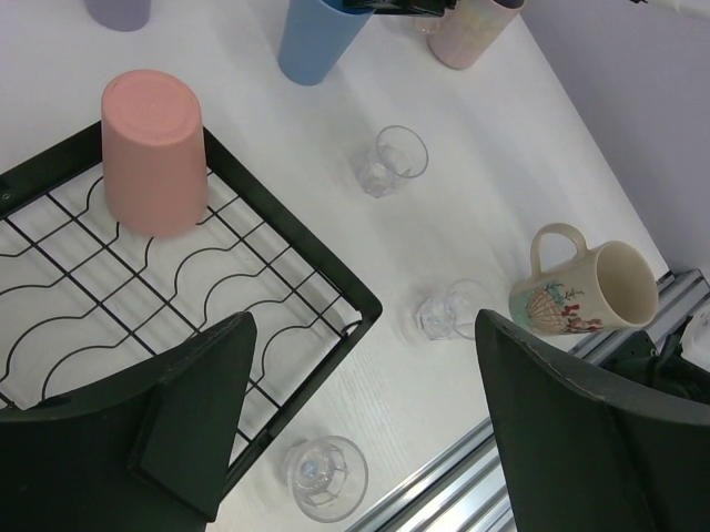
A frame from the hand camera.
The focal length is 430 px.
deeper of point x=93, y=214 and point x=537, y=140:
point x=537, y=140
point x=317, y=487 depth estimate (cm):
38.9
point x=518, y=73 ↔ point x=617, y=40 distance (cm):
16.7
point x=518, y=73 depth estimate (cm):
70.4
point x=636, y=201 to point x=537, y=140 dist (cm):
25.1
point x=331, y=115 depth value (cm):
53.1
Euclidean point x=331, y=115–point x=317, y=487 (cm):
41.0
point x=617, y=40 observed depth (cm):
69.6
